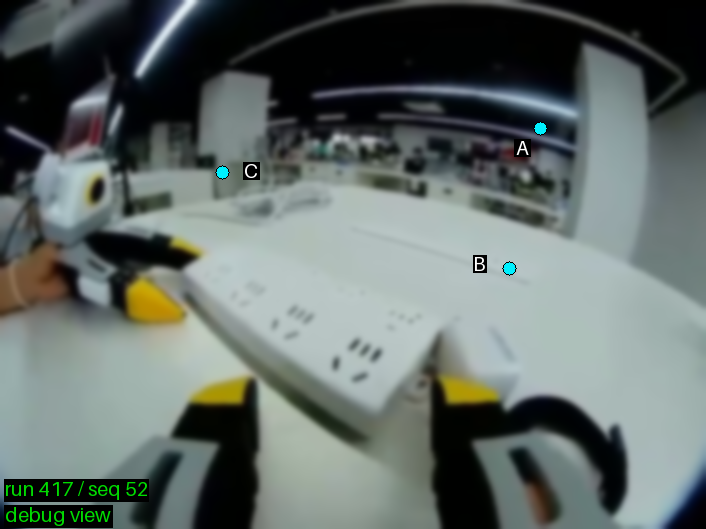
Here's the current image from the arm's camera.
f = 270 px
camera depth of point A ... 3.7 metres
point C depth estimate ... 3.7 metres
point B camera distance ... 0.3 metres
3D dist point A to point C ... 5.9 metres
